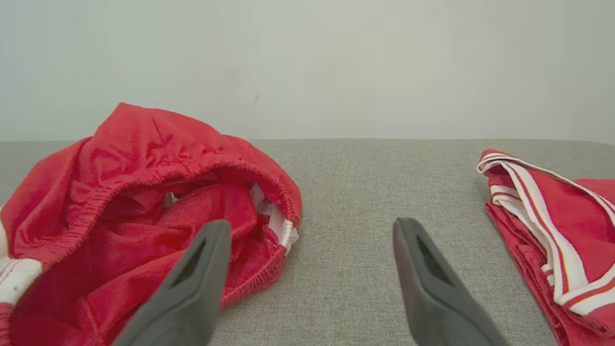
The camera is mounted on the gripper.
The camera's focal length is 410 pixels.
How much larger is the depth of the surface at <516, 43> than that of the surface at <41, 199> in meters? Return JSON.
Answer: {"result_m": 0.376}
